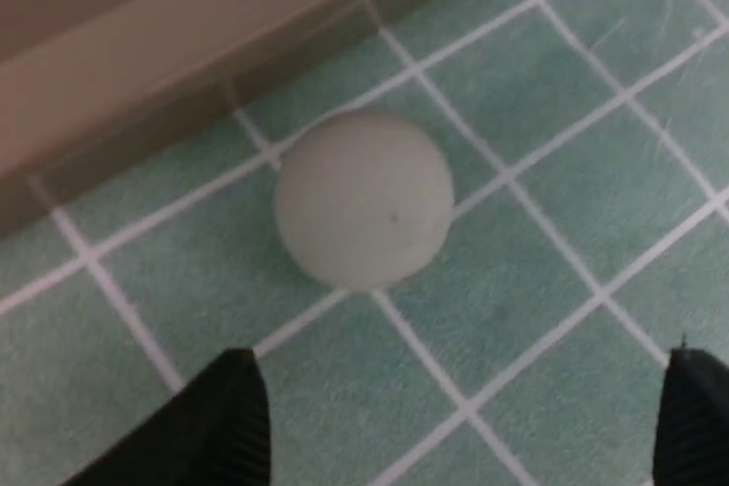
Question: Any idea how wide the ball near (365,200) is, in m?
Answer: About 0.040 metres

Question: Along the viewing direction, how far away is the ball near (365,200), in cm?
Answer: About 18.0 centimetres

